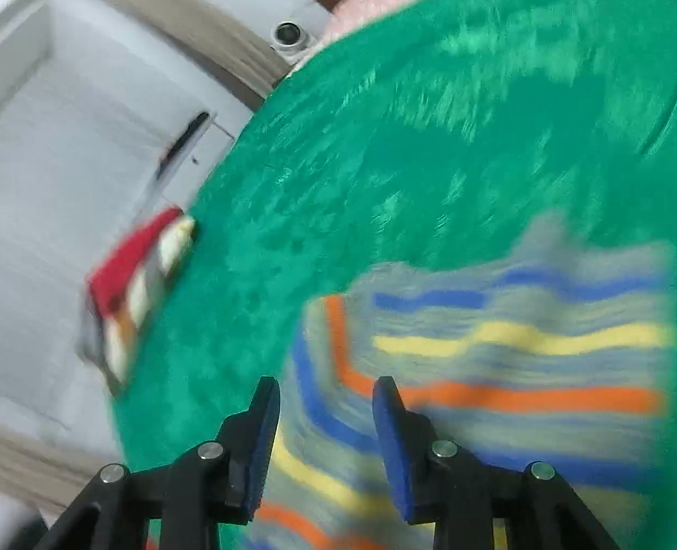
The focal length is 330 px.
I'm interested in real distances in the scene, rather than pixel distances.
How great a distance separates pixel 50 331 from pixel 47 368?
0.791 ft

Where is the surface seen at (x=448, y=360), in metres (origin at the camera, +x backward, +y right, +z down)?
(-0.154, 0.054, 0.041)

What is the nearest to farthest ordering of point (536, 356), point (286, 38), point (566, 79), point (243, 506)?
point (243, 506)
point (536, 356)
point (566, 79)
point (286, 38)

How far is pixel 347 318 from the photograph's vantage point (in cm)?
21.8

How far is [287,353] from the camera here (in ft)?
0.787

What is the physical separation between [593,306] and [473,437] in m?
0.082

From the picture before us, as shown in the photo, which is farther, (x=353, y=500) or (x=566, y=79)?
(x=566, y=79)

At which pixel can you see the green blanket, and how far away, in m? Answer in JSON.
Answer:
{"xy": [480, 118], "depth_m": 0.246}

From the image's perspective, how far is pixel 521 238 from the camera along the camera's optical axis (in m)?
0.168

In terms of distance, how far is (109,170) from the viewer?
181.8cm

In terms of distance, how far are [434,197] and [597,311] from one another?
0.472ft

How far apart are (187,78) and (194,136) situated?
1.453 feet

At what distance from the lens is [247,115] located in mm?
2184

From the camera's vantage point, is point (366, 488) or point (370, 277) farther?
point (370, 277)

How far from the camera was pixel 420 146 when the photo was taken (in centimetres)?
27.7

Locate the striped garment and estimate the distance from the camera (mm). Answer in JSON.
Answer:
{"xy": [507, 362], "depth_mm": 132}

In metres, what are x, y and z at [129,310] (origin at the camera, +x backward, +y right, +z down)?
(-0.532, -0.389, 0.061)

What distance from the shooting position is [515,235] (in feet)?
0.566

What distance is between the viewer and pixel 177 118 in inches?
77.75
